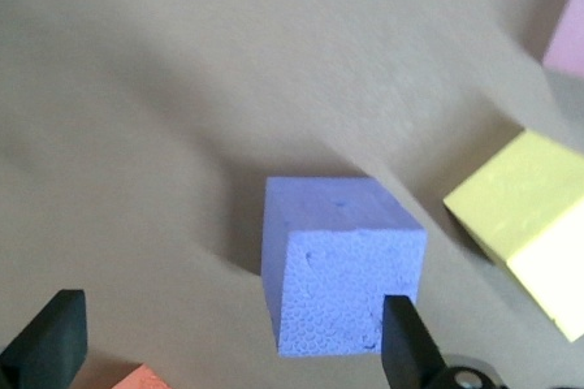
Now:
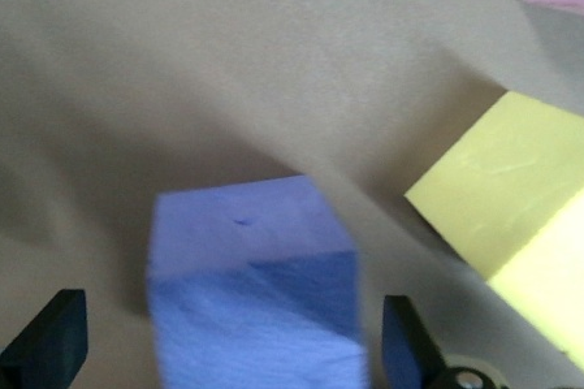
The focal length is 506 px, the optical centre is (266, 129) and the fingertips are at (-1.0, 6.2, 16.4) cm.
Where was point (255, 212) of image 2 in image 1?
[347, 199]
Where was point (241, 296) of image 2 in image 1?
[346, 252]
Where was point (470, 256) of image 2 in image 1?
[494, 245]
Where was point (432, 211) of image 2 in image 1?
[465, 212]
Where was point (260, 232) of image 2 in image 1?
[356, 212]
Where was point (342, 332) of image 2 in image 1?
[407, 287]
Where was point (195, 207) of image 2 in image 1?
[299, 190]
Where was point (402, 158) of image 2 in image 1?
[443, 172]
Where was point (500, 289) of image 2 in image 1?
[512, 270]
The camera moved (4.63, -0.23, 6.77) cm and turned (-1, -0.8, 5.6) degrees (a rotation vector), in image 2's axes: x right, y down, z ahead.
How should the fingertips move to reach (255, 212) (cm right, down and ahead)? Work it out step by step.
Match in image 1: (347, 199)
Lens distortion: small
Corrected for the turn = (347, 199) rotated by (1, 0.8, -5.6) degrees = (360, 182)
Parallax in x = 360 − 255 = 105 px
Pixels from centre = 360 − 266 = 94 px
Depth = (focal length × move right − pixels from centre × move ahead) / parallax = (506 × 4.63 − 94 × 6.77) / 105 = (2342.78 − 636.38) / 105 = 1706.4 / 105 = 16.3 cm
Right of the camera = (x − centre x) × depth / focal length = (255 − 266) × 16.3 / 506 = -0.4 cm
Down from the camera = (y − centre y) × depth / focal length = (212 − 129) × 16.3 / 506 = 2.7 cm
Offset = (right, down, depth) − fingertips = (-0.4, 2.7, 16.3) − (-1.0, 6.2, 16.4) = (0.6, -3.5, -0.1) cm
Between the fingers? no
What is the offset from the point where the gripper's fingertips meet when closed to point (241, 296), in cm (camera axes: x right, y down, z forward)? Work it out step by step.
Match in image 1: (346, 252)
Lens distortion: small
Corrected for the turn = (346, 252) rotated by (1, 0.8, -5.6) degrees = (364, 234)
Parallax in x = 364 − 241 = 123 px
Pixels from centre = 364 − 266 = 98 px
Depth = (focal length × move right − pixels from centre × move ahead) / parallax = (506 × 4.63 − 98 × 6.77) / 123 = (2342.78 − 663.46) / 123 = 1679.32 / 123 = 13.7 cm
Right of the camera = (x − centre x) × depth / focal length = (241 − 266) × 13.7 / 506 = -0.7 cm
Down from the camera = (y − centre y) × depth / focal length = (296 − 129) × 13.7 / 506 = 4.5 cm
Offset = (right, down, depth) − fingertips = (-0.7, 4.5, 13.7) − (-1.0, 6.2, 16.4) = (0.3, -1.7, -2.7) cm
Between the fingers? no
